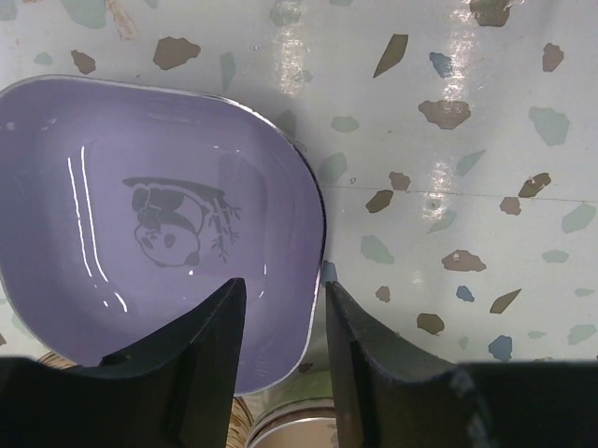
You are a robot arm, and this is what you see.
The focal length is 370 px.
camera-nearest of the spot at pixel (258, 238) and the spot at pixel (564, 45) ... the spot at pixel (564, 45)
